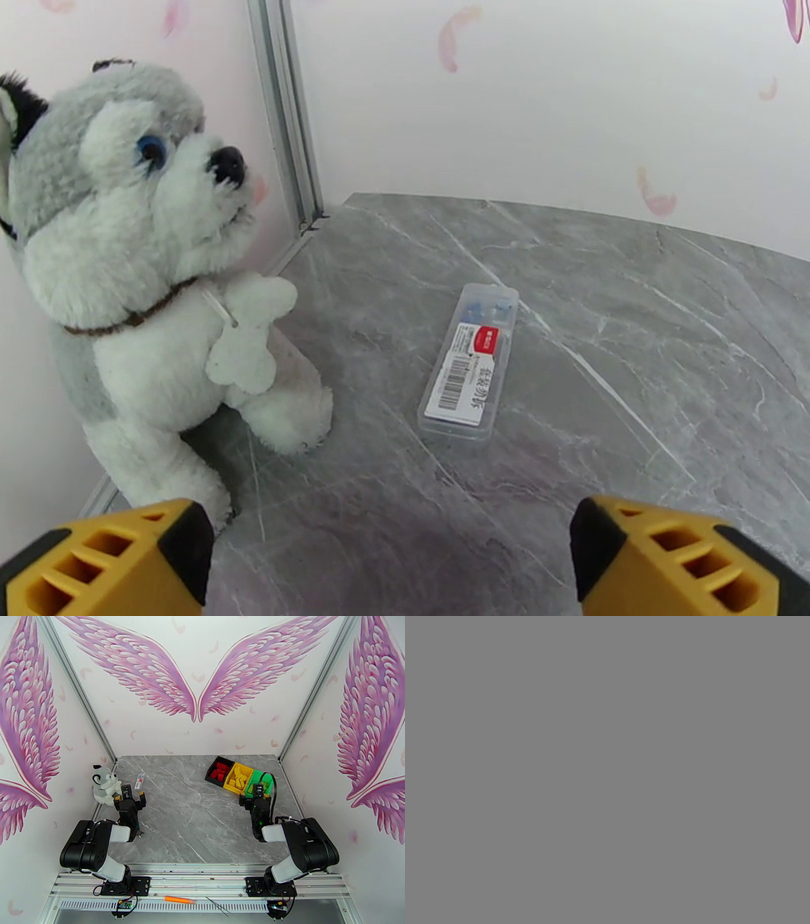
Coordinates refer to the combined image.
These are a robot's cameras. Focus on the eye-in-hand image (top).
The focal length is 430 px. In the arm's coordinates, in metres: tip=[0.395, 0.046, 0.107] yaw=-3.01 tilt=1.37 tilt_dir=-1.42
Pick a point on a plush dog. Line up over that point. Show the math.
Plush dog: at (141, 264)
Where the gripper would land: (418, 608)
Error right in the image ~ -0.087 m
Error up in the image ~ 0.070 m
Image right, in the arm's axes = (cos(yaw), sin(yaw)) = (cos(-3.01), sin(-3.01)) = (-0.991, -0.131)
Image up, in the arm's axes = (-sin(yaw), cos(yaw)) = (0.131, -0.991)
Move = error right * image right + error up * image up = -0.087 * (-0.991, -0.131) + 0.070 * (0.131, -0.991) = (0.095, -0.058) m
Goal = tip + move = (0.395, 0.046) + (0.095, -0.058) = (0.490, -0.012) m
Length of the move = sqrt(0.095**2 + (-0.058)**2) = 0.111 m
Lined up before moving (within 0.02 m)? 0.111 >= 0.02, so no
